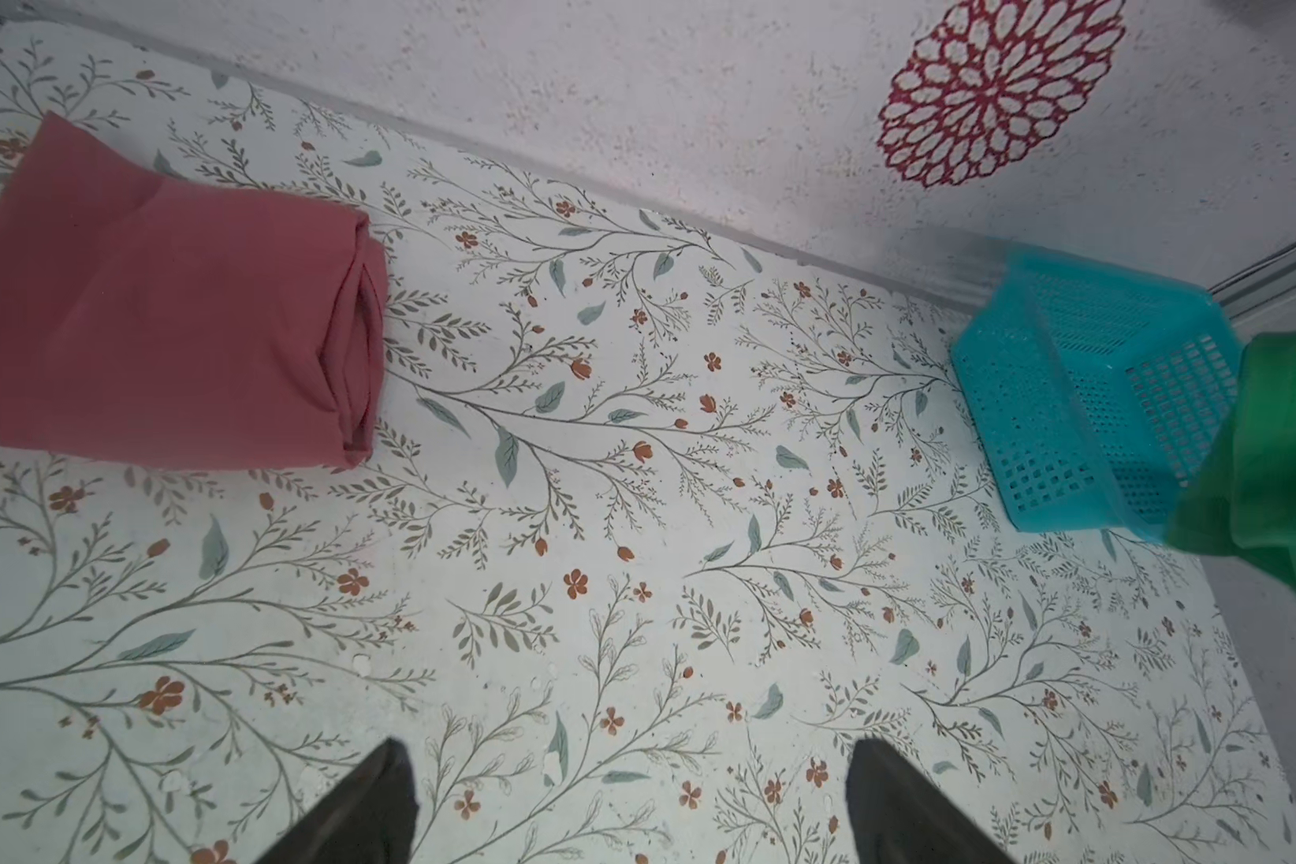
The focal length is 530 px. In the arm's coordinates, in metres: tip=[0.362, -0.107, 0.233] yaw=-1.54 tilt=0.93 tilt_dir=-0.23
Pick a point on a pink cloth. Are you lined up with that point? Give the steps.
Pink cloth: at (159, 317)
Going straight down, the gripper lands at: (498, 739)
Offset right in the image: about -0.202 m
Offset up in the image: about 0.198 m
Image right, in the arm's axes = (cos(yaw), sin(yaw)) = (cos(-1.54), sin(-1.54)) = (0.031, -1.000)
Image up, in the arm's axes = (-sin(yaw), cos(yaw)) = (1.000, 0.031)
Move = offset right * image right + offset up * image up = -0.202 * (0.031, -1.000) + 0.198 * (1.000, 0.031) = (0.192, 0.208) m
Target = tip + move = (0.362, -0.107) + (0.192, 0.208) = (0.554, 0.101) m
Distance to move = sqrt(0.192^2 + 0.208^2) = 0.283 m
Lined up (within 0.02 m)? 0.283 >= 0.02, so no
